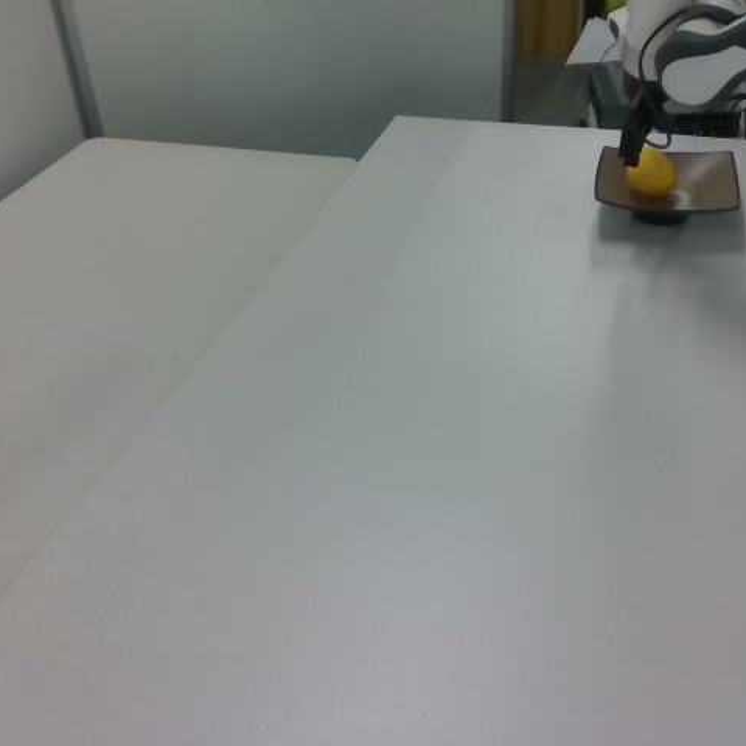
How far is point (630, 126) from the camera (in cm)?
133.3
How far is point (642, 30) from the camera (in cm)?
121.4
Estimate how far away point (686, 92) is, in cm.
113.5
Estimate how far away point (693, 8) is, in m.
1.150
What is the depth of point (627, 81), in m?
1.317
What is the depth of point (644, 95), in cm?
131.0
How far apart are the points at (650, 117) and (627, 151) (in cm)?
5.6
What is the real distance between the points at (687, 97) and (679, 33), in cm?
7.5
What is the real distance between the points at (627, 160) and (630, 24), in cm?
22.9
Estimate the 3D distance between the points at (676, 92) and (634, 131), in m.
0.190
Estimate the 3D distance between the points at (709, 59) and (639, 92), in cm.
21.9
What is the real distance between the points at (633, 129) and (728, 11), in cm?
23.6
